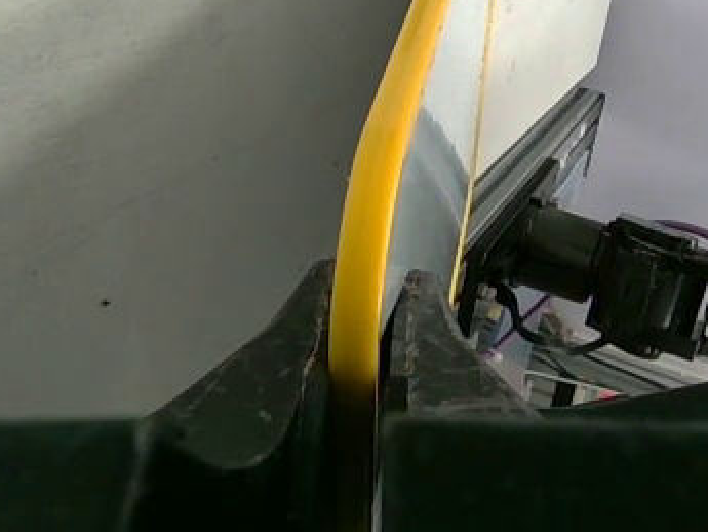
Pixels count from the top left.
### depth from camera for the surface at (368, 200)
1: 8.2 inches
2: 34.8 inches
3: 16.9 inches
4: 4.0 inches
4

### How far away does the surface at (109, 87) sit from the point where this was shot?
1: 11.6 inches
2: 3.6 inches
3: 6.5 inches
3

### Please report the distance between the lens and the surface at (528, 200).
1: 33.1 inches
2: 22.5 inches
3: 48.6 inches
2

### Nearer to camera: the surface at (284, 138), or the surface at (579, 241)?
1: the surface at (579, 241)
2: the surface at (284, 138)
2

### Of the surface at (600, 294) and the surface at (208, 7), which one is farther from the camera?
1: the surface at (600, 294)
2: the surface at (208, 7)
1

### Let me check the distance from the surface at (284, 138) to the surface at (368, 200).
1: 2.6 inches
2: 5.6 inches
2

